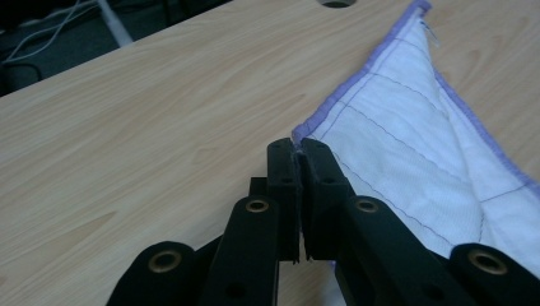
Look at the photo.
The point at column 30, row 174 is 0.0 cm above the table.
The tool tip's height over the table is 7.7 cm.
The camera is 17.4 cm above the table.
